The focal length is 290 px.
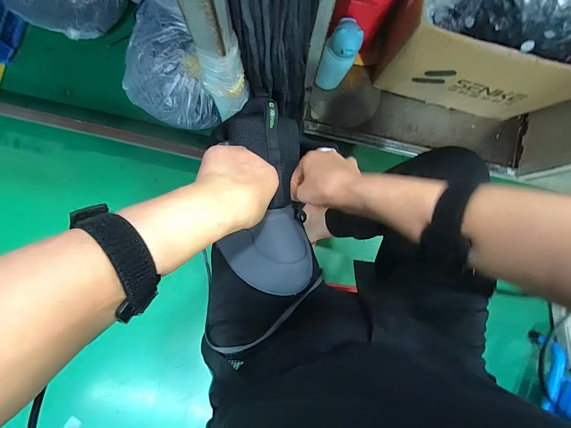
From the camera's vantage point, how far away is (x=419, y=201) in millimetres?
234

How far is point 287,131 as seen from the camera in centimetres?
37.9

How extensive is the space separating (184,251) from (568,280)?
0.787 ft

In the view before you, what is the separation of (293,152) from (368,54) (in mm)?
577

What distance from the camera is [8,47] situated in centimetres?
84.6

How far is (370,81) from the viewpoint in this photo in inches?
30.69

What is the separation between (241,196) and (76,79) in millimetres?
949

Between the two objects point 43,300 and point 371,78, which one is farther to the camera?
point 371,78

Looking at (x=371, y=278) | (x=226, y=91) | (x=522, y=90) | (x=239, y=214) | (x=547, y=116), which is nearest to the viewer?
(x=239, y=214)

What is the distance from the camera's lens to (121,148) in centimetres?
85.2

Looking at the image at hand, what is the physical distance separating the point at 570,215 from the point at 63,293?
0.937 feet

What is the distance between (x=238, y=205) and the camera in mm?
231

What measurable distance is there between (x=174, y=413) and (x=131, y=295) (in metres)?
0.83

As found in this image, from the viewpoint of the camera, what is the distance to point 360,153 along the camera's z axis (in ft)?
2.87

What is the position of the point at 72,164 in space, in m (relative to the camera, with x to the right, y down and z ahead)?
(-0.636, -0.149, 0.857)

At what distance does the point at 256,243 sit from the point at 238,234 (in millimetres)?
28

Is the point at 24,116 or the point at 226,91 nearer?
the point at 226,91

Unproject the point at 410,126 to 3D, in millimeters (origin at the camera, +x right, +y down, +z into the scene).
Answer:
(347, -243, 798)

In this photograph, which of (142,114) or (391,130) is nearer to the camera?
(391,130)

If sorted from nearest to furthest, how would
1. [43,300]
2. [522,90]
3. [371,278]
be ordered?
[43,300], [371,278], [522,90]

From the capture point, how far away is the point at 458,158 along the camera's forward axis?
468mm

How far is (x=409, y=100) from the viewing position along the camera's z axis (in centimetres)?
79.4

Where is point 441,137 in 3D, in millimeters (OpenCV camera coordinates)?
(430, -210, 788)
